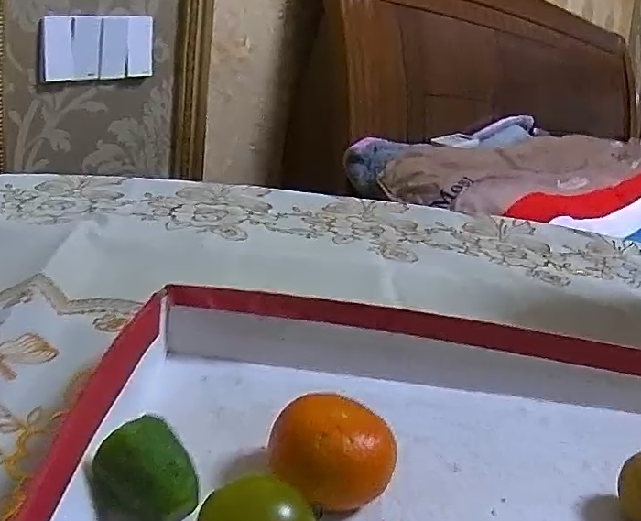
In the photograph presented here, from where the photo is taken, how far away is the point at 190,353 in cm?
30.6

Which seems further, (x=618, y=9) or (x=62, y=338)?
(x=618, y=9)

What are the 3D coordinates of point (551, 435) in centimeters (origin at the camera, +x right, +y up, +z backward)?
(10.6, -7.5, -29.1)

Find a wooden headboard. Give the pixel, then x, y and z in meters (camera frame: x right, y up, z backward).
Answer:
(454, 71), at (0.300, 0.420, -1.458)

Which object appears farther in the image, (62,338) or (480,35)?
(480,35)

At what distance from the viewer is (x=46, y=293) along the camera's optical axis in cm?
34.4

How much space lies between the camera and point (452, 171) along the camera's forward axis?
3.674ft

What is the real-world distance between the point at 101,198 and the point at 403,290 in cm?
25.7

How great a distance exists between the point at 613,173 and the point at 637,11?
155.8 centimetres

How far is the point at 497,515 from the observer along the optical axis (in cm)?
23.6

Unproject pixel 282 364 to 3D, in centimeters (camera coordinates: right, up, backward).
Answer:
(-1.7, -4.7, -30.9)

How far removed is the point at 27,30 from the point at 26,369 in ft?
2.189

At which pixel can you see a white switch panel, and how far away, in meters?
(89, 49), 0.870 meters

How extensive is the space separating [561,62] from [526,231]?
4.979ft

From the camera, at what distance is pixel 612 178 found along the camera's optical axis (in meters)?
1.478

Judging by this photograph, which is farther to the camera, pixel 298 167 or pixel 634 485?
pixel 298 167

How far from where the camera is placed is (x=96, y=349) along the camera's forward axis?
31.1 cm

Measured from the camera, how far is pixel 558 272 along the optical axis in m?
0.520

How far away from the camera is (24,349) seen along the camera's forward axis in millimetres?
293
